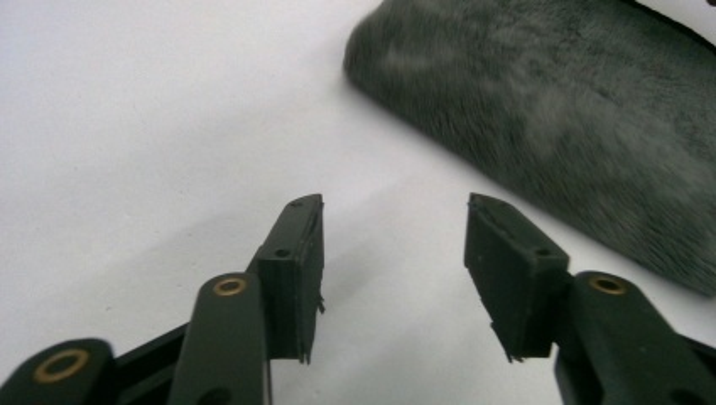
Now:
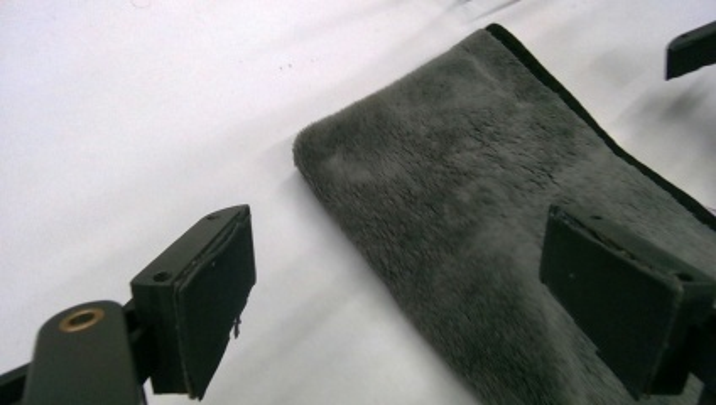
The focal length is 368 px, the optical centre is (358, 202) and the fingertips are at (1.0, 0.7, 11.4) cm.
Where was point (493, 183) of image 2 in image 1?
[537, 52]
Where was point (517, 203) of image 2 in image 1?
[562, 62]
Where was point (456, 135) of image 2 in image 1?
[490, 14]
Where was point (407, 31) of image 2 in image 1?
out of view
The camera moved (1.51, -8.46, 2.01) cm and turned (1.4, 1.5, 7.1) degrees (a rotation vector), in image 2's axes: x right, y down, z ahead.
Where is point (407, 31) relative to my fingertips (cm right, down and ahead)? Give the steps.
Match in image 1: out of view, so can't triangulate
Depth: about 26.2 cm
Right of the camera = (x - centre x) * depth / focal length = (407 - 358) * 26.2 / 368 = 3.5 cm
Down from the camera = (y - centre y) * depth / focal length = (31 - 202) * 26.2 / 368 = -12.2 cm
From the fingertips = (right, down, depth) - fingertips = (3.5, -12.2, 26.2) - (1.0, 0.7, 11.4) = (2.5, -12.9, 14.8) cm
Would closing now pinch that exact spot? no
